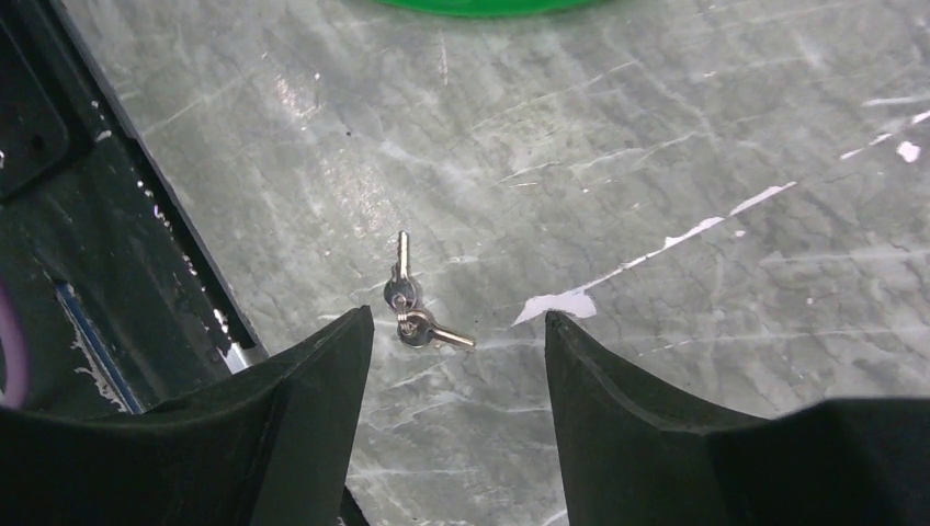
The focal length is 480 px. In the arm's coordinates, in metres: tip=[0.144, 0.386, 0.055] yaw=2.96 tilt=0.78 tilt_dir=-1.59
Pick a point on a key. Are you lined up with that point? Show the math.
Key: pixel (421, 331)
Where the gripper would land if it went straight down: (476, 295)
Offset right in the image: about -0.023 m
Offset up in the image: about -0.015 m
Image right, in the arm's axes = (cos(yaw), sin(yaw)) = (cos(2.96), sin(2.96)) = (-0.984, 0.181)
Image up, in the arm's axes = (-sin(yaw), cos(yaw)) = (-0.181, -0.984)
Move = offset right * image right + offset up * image up = -0.023 * (-0.984, 0.181) + (-0.015) * (-0.181, -0.984) = (0.025, 0.011) m
Goal = tip + move = (0.144, 0.386) + (0.025, 0.011) = (0.169, 0.397) m
Length of the move = sqrt(0.025^2 + 0.011^2) = 0.027 m
Lined up (within 0.02 m)? 0.027 >= 0.02, so no
